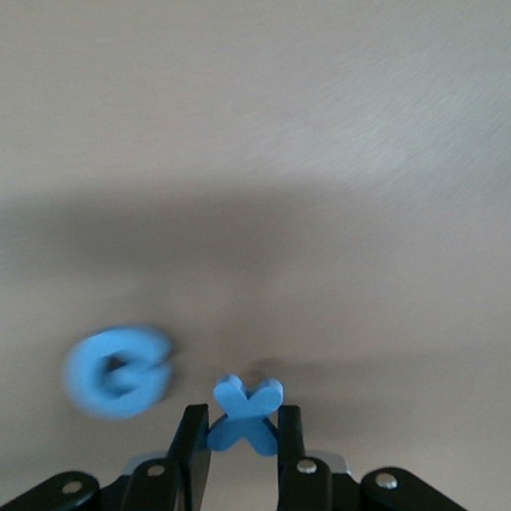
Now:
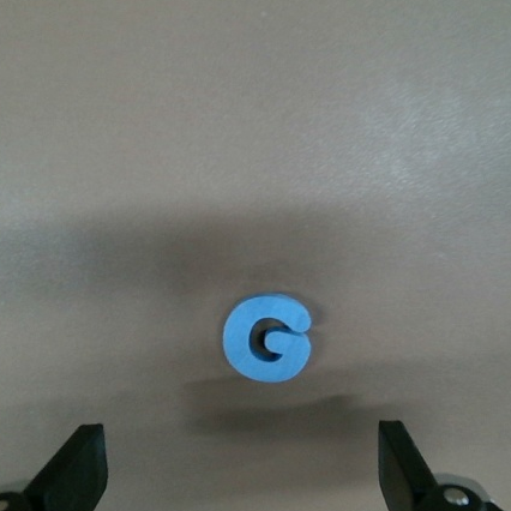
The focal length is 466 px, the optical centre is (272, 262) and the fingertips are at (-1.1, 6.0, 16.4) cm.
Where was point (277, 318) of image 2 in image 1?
[131, 350]
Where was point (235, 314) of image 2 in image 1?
[87, 347]
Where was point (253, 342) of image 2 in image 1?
[102, 378]
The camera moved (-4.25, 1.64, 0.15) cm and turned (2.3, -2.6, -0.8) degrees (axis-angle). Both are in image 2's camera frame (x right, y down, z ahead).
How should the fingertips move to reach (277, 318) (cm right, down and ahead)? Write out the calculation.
Match in image 1: (131, 350)
Lens distortion: small
With the camera's turn undone = (131, 350) rotated by (-2.3, 2.6, 0.8) degrees = (151, 366)
Disparity in x = 151 − 277 = -126 px
Pixels from centre = 151 − 272 = -121 px
Depth = (focal length × move right − pixels from centre × move ahead) / disparity = (466 × (-4.25) − (-121) × 0.15) / (-126) = (-1980.5 − (-18.15)) / (-126) = -1962.35 / (-126) = 15.6 cm
Right of the camera = (x − centre x) × depth / focal length = (277 − 272) × 15.6 / 466 = 0.2 cm
Down from the camera = (y − centre y) × depth / focal length = (318 − 262) × 15.6 / 466 = 1.9 cm
From the fingertips = (right, down, depth) − fingertips = (0.2, 1.9, 15.6) − (-1.1, 6.0, 16.4) = (1.3, -4.1, -0.8) cm
Between the fingers? no
